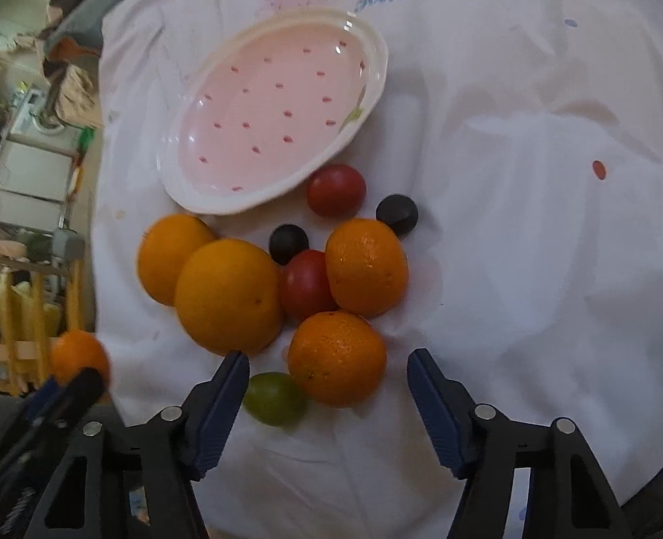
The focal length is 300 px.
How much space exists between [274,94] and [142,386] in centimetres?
26.5

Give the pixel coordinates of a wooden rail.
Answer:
[14,344]

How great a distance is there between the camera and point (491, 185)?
0.127 meters

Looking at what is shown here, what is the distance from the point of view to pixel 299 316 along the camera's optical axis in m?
0.149

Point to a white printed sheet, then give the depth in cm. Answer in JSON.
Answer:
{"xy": [556, 248], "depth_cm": 10.5}

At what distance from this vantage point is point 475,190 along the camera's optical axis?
0.131 m

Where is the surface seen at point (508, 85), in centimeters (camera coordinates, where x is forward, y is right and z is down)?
(13.2, 10.9, -11.4)

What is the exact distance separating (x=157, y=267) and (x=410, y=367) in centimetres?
15.4

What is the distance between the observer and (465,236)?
0.128 m

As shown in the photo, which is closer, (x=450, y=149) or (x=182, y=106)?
(x=450, y=149)

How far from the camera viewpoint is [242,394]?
0.349 ft

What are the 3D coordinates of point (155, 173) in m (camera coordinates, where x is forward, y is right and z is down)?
(0.233, -0.165, -0.092)

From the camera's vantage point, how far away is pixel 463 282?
11.9 cm

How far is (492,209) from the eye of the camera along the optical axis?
12.4cm

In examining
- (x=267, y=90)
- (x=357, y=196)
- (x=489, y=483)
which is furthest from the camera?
(x=267, y=90)

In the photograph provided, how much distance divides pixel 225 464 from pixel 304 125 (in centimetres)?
23.9

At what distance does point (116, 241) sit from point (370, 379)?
0.263m

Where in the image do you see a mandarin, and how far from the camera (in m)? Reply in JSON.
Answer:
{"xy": [337, 358], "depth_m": 0.112}

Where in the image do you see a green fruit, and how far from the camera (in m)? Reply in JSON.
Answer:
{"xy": [276, 399], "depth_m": 0.135}

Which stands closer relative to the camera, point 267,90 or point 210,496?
point 210,496

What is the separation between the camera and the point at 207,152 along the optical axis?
0.221 metres
